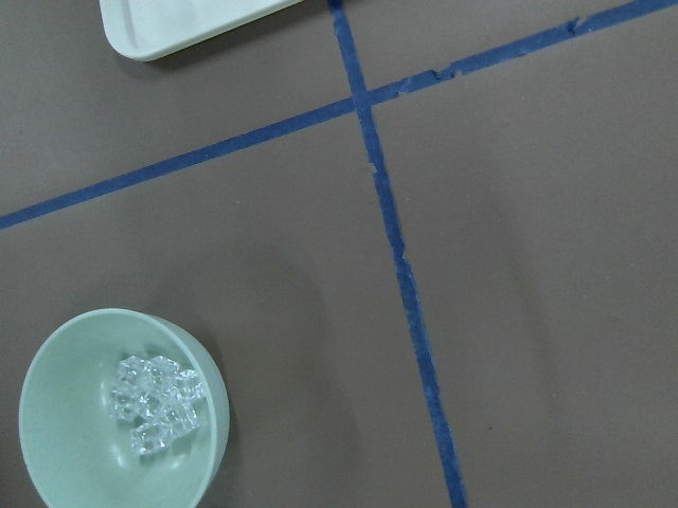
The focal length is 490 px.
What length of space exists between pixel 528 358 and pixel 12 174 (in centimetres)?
40.2

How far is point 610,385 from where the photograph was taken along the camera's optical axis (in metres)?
0.273

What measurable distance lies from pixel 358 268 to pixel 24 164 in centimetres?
28.0

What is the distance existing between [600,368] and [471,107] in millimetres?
169

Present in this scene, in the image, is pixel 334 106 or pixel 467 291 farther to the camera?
pixel 334 106

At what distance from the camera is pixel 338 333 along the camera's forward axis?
1.028 feet

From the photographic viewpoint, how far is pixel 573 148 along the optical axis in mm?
283

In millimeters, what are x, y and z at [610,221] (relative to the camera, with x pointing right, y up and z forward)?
(153, 17, 276)

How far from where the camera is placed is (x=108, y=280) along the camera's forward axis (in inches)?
14.14

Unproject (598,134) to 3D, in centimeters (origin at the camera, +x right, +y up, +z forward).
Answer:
(14.7, 6.7, 28.0)

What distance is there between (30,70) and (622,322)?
18.00 inches

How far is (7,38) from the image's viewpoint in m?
0.394

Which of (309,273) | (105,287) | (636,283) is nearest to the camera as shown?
(636,283)

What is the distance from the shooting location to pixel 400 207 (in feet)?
1.006

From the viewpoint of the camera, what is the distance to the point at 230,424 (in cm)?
32.9

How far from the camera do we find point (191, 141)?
0.347 m

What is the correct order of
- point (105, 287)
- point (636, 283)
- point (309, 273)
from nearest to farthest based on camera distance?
point (636, 283)
point (309, 273)
point (105, 287)

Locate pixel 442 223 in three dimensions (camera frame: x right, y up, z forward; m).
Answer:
(0.062, 0.018, 0.300)

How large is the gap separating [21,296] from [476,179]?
0.348 meters

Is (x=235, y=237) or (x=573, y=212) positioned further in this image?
(x=235, y=237)

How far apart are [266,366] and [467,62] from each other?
0.231m

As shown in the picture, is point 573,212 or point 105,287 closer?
point 573,212

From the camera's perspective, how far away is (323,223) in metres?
0.319
